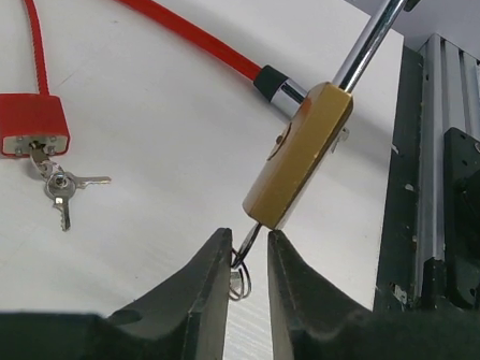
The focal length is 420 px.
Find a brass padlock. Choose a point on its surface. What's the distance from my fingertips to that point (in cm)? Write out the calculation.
Where the fingertips would meet: pixel (247, 237), depth ≈ 14.9 cm
Brass padlock: pixel (304, 142), depth ≈ 11.8 cm
Forward = object depth − fingertip depth = 11.8 − 14.9 = -3.1 cm
Right of the fingertips ≈ 1.7 cm
Down from the fingertips ≈ -3.1 cm
Distance = √(forward² + right² + down²) = √((-3.1)² + 1.7² + (-3.1)²) = 4.7 cm
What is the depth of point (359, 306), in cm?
8.4
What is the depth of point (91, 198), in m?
0.227
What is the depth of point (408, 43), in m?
0.582
